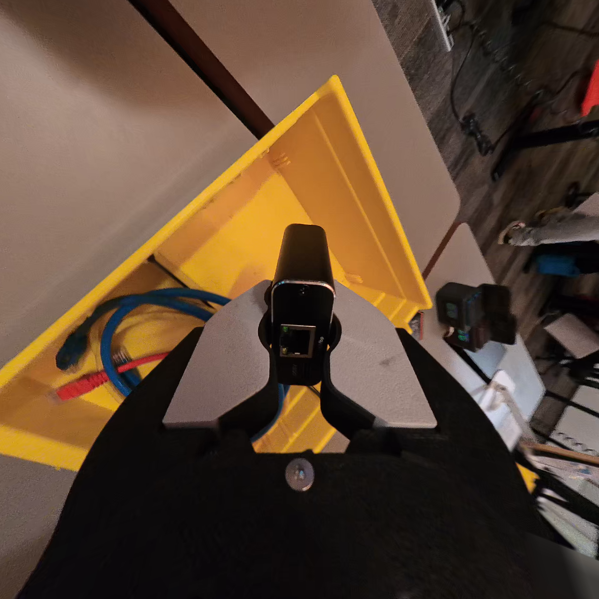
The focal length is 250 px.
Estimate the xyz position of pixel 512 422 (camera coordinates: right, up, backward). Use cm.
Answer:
(82.4, -47.6, -97.3)

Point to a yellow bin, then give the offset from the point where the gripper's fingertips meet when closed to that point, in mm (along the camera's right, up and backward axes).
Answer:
(356, 194), offset (45, 75, -53)

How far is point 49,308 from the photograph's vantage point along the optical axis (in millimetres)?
184

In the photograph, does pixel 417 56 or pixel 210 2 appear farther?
pixel 417 56

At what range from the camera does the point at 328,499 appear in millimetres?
47

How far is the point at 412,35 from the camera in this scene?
109.0cm

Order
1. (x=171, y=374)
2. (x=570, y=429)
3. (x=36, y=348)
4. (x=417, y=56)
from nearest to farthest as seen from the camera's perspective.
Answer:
(x=171, y=374) → (x=36, y=348) → (x=417, y=56) → (x=570, y=429)

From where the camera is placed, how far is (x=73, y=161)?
16.9 cm

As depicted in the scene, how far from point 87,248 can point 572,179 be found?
12.176 ft

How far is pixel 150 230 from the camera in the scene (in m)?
0.202

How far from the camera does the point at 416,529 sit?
4.3cm

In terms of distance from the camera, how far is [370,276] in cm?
28.2

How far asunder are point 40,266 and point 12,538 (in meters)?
0.238

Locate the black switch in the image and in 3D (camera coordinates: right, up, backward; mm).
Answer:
(303,259), at (1, 15, -96)

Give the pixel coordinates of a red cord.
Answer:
(87, 385)

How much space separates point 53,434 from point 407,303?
1.016ft

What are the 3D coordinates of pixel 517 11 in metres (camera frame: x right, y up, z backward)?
(1.151, 1.524, -1.329)

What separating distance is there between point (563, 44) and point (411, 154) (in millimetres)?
2600

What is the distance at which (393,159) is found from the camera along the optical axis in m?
0.309

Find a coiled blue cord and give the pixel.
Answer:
(155, 299)

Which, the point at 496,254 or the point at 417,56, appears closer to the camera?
the point at 417,56
